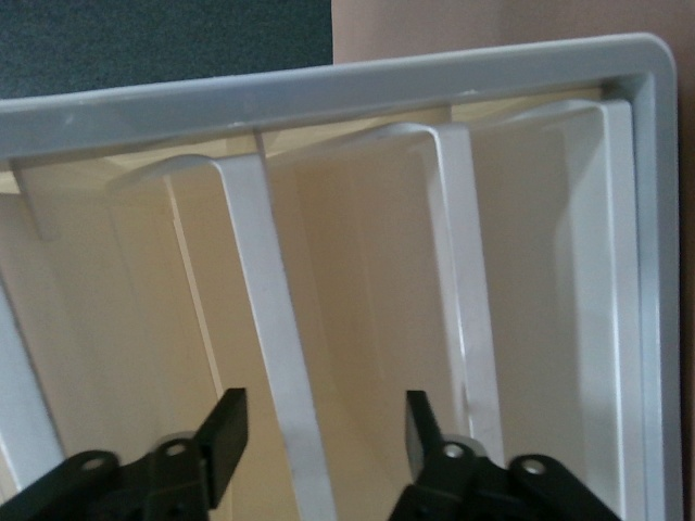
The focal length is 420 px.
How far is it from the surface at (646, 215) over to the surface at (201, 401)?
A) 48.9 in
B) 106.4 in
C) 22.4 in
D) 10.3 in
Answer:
D
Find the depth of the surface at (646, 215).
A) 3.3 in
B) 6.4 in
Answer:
B
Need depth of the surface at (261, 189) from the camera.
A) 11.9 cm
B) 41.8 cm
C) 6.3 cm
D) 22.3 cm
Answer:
A
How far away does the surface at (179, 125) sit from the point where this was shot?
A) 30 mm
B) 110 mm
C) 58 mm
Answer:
B
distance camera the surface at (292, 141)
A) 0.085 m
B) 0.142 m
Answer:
B
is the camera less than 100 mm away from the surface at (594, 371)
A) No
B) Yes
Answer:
A
